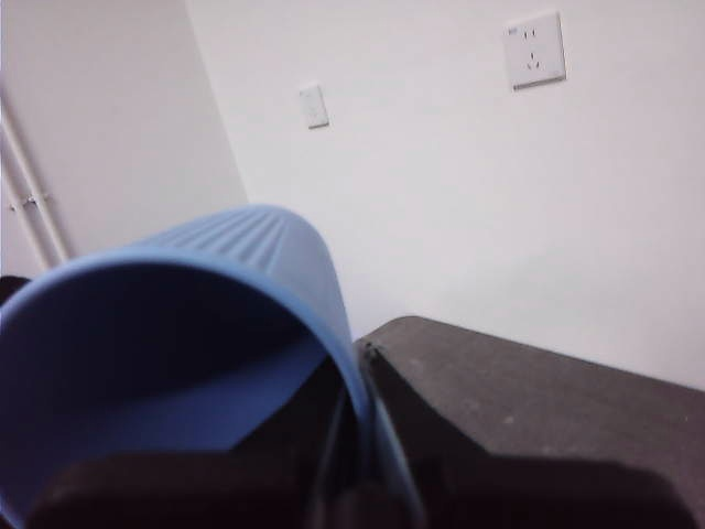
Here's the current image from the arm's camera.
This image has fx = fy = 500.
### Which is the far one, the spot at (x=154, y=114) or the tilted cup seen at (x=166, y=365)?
the spot at (x=154, y=114)

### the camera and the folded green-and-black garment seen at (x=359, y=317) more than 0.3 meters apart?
no folded green-and-black garment in this image

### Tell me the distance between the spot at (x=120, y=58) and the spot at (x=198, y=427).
1.34 meters

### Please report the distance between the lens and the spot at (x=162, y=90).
1.31 meters

